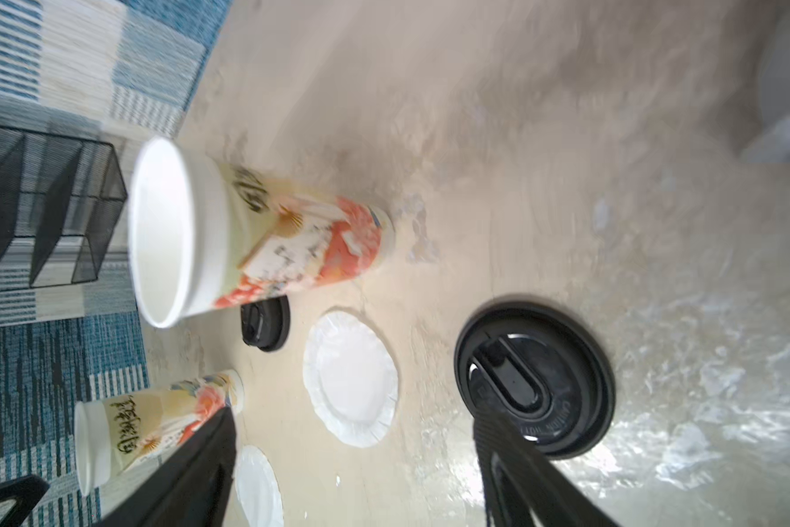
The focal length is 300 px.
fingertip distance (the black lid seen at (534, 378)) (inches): 5.2
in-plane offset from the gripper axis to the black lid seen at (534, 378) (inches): 4.1 right / 2.0 down
